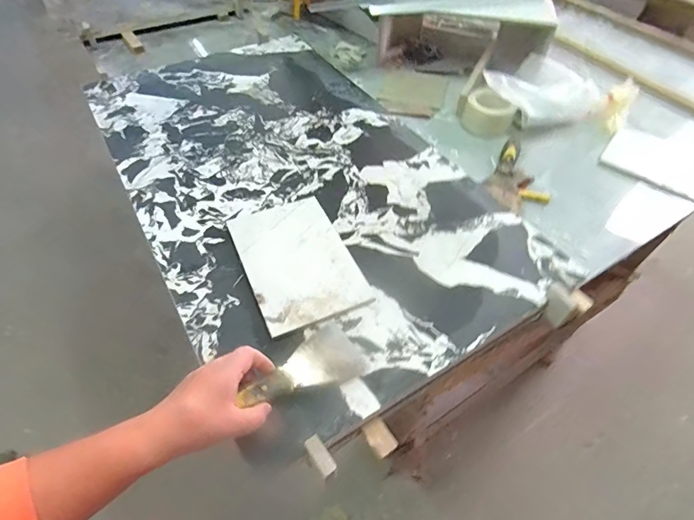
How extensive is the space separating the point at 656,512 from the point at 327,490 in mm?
917

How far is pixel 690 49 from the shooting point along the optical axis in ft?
3.739

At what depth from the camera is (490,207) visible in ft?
2.273

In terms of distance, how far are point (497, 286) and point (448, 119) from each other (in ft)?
1.582

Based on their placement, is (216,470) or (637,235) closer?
(637,235)

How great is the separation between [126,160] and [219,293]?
1.189 ft

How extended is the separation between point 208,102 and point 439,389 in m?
0.756

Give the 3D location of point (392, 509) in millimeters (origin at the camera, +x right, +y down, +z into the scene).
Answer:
(132, 724, 1194)

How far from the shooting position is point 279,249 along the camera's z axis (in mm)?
623

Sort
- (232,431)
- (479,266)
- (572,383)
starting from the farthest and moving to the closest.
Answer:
(572,383), (479,266), (232,431)

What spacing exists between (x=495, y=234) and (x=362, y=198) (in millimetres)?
226

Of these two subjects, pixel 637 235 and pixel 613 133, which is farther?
pixel 613 133

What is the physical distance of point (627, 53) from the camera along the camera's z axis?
1154 mm

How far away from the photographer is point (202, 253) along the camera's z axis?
0.626 metres

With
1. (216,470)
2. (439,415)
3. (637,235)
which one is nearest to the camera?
(637,235)

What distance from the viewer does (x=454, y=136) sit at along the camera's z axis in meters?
0.882

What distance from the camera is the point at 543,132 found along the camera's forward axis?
2.889 ft

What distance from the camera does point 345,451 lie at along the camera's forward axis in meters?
1.233

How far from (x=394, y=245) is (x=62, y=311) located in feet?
7.073

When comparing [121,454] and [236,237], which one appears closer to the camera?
[121,454]

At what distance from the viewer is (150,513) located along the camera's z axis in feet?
3.843

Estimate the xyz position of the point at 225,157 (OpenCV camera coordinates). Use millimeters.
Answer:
(-228, -192, 771)

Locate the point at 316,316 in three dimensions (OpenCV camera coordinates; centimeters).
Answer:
(-4.1, 7.6, 55.6)
